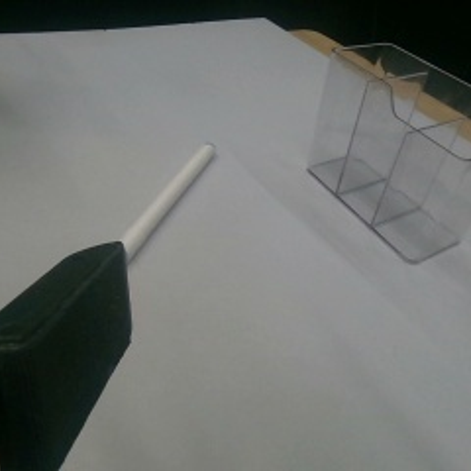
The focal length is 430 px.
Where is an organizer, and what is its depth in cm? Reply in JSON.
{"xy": [418, 138], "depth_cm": 25.6}
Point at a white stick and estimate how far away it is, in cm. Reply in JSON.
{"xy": [138, 232], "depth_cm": 27.0}
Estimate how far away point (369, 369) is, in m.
0.231
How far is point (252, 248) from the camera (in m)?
0.289
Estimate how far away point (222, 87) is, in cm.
47.1
